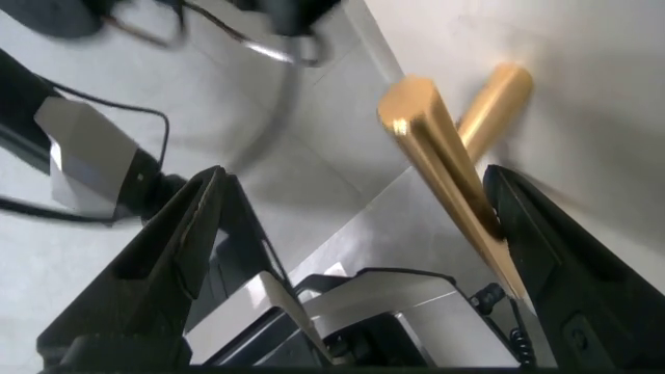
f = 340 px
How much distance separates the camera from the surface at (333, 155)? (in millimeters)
719
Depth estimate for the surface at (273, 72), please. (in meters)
0.559
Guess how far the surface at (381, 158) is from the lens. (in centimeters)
78.7
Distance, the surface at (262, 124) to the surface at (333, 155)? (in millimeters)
173
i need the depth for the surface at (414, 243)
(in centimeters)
76.4
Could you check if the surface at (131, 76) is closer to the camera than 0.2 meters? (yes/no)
No.
